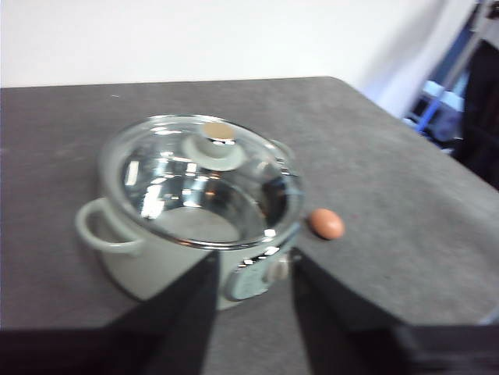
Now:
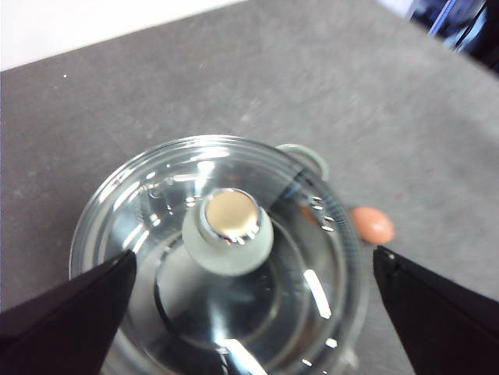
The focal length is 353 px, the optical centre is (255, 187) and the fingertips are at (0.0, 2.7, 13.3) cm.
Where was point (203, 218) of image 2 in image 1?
[199, 130]
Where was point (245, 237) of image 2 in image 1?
[223, 142]
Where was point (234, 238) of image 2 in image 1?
[217, 141]
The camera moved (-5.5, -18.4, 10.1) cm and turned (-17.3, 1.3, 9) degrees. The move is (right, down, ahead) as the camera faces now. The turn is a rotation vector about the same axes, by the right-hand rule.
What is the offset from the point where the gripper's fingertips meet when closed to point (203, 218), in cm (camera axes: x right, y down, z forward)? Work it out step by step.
In image 1: (199, 130)
Lens distortion: small
Without the rotation = (199, 130) rotated by (17.3, -1.3, -9) degrees = (167, 23)
Disparity in y = 23 − 218 = -195 px
Pixels from centre = 23 − 187 = -164 px
Depth = (focal length × move down − pixels from centre × move ahead) ÷ disparity = (353 × (-18.4) − (-164) × 10.1) ÷ (-195) = (-6495.2 − (-1656.4)) ÷ (-195) = -4838.8 ÷ (-195) = 24.8 cm
Right of the camera = (x − centre x) × depth ÷ focal length = (203 − 255) × 24.8 ÷ 353 = -3.7 cm
Down from the camera = (y − centre y) × depth ÷ focal length = (218 − 187) × 24.8 ÷ 353 = 2.2 cm
Offset = (right, down, depth) − fingertips = (-3.7, 2.2, 24.8) − (0.0, 2.7, 13.3) = (-3.7, -0.5, 11.5) cm
Would closing now pinch that exact spot? no
